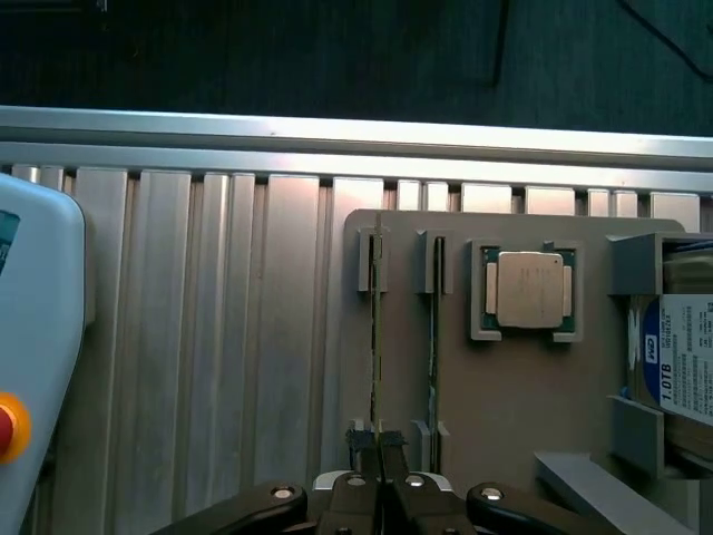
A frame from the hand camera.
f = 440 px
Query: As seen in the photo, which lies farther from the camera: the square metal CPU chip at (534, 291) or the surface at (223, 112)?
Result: Of the square metal CPU chip at (534, 291) and the surface at (223, 112), the camera is farther from the surface at (223, 112).
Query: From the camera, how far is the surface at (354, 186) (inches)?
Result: The distance from the camera to the surface at (354, 186) is 10.7 in.
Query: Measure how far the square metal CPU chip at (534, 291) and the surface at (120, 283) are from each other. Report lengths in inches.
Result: A string stretched from the square metal CPU chip at (534, 291) to the surface at (120, 283) would measure 9.6 in.
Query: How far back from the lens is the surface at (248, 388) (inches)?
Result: From where the picture was taken, the surface at (248, 388) is about 10.3 in away.
